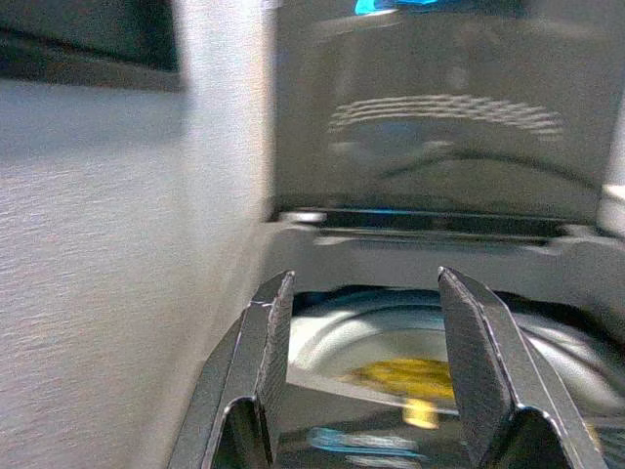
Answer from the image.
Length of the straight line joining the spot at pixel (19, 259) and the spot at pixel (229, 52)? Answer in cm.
42.9 centimetres.
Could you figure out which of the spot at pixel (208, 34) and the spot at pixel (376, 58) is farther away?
The spot at pixel (208, 34).
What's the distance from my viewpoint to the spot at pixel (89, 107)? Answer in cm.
39.8 centimetres.
